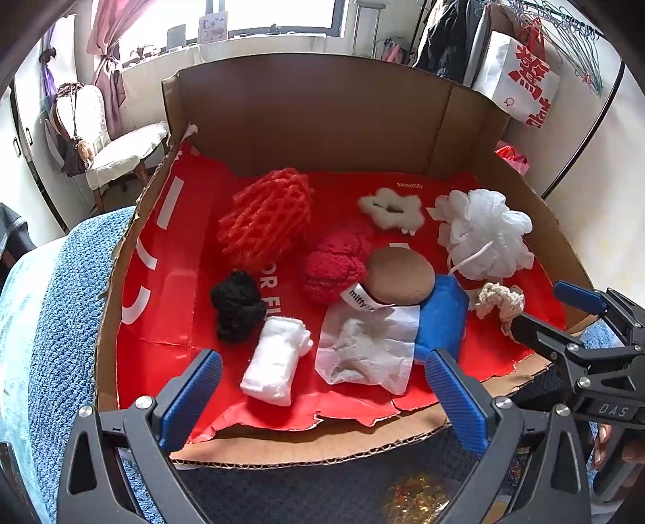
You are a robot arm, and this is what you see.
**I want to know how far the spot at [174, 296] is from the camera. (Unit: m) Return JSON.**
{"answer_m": 0.131}

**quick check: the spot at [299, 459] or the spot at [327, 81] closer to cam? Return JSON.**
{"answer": "spot at [299, 459]"}

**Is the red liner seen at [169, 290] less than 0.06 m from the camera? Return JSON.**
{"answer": false}

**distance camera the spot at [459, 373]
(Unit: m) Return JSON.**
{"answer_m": 0.081}

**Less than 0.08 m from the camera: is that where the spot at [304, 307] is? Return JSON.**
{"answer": false}

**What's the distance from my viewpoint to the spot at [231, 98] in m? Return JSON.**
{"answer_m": 0.160}

